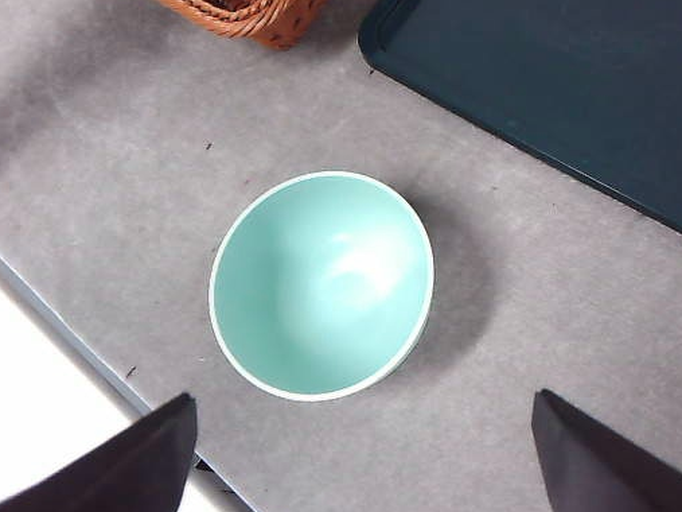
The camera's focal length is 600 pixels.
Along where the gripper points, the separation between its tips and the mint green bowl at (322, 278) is 0.230 metres.
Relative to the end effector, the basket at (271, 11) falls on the left.
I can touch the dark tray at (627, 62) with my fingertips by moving 0.151 metres right, 0.054 metres up and 0.266 metres forward.
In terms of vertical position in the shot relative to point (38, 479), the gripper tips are further up.
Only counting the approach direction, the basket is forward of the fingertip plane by 0.283 metres.
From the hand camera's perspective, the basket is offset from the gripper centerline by 0.082 metres up.
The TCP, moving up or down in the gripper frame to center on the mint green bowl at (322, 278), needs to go 0.065 metres down.
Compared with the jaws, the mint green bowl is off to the left.
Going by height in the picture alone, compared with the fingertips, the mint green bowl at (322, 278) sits higher.
